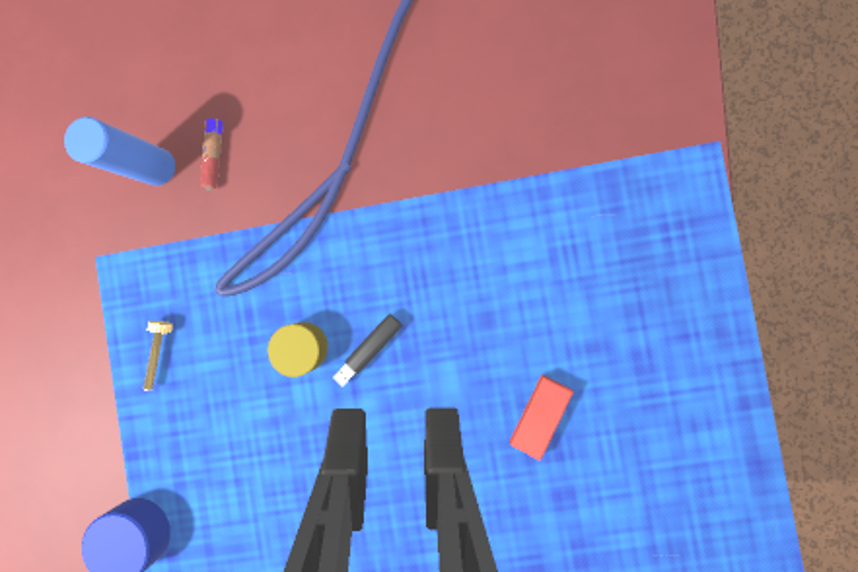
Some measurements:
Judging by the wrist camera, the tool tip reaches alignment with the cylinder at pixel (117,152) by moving up.
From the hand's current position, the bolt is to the left.
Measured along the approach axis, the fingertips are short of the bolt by 181 mm.
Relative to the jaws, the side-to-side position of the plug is 22 mm left.
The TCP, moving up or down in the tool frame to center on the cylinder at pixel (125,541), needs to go 197 mm down.
